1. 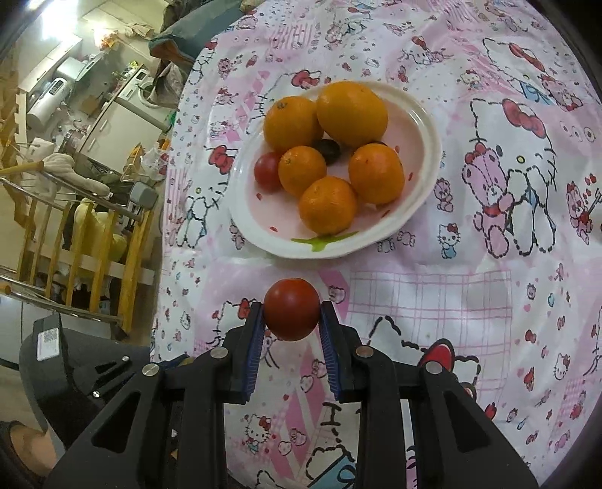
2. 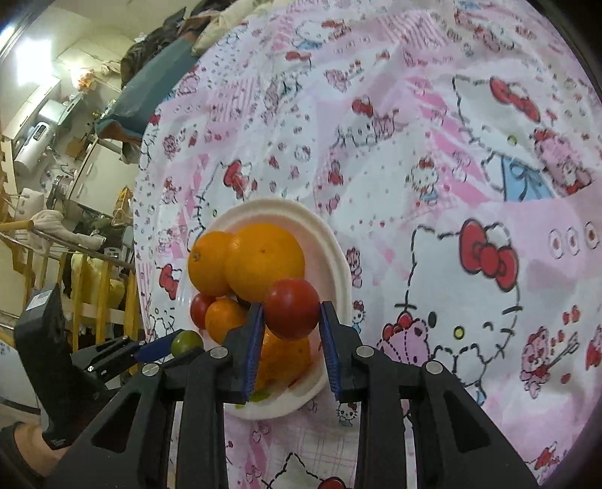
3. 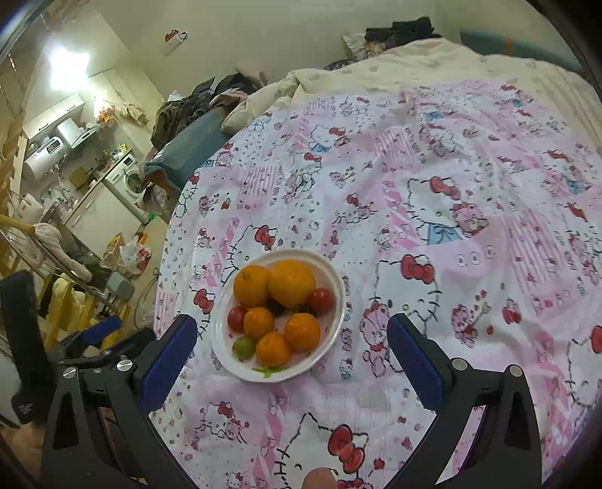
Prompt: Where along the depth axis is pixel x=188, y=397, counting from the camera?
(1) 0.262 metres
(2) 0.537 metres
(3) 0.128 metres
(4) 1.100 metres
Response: 1

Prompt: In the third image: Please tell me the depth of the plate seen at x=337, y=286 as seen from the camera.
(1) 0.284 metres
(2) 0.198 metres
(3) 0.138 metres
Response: 1

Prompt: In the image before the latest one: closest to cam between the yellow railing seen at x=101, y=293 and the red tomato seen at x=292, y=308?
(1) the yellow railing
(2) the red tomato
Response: 2

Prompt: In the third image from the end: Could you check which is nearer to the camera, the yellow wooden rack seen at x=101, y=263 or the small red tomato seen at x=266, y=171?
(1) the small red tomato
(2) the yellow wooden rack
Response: 1

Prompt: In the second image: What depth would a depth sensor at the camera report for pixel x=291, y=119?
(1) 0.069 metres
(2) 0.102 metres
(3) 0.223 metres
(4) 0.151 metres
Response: 3

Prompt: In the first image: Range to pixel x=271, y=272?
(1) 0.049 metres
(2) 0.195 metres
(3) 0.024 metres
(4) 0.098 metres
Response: 2

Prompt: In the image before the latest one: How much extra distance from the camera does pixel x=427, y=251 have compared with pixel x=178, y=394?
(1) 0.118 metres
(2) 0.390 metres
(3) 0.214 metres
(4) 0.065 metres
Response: 4

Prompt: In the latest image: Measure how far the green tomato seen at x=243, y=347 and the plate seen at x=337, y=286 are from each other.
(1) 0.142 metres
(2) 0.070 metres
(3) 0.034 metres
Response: 1

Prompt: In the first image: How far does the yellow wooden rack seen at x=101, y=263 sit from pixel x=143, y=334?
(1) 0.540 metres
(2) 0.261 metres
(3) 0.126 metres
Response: 1

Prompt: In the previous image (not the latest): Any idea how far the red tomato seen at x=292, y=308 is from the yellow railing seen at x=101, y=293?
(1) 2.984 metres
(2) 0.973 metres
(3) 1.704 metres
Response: 3

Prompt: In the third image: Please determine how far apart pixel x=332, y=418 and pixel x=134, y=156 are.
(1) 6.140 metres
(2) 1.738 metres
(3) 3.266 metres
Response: 3

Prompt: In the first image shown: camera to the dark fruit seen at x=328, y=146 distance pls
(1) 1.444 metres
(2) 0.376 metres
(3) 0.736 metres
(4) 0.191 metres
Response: 4

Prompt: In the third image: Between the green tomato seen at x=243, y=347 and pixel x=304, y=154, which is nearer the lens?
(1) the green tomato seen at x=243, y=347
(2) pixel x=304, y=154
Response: 1

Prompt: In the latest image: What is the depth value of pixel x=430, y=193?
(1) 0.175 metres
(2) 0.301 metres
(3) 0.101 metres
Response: 2

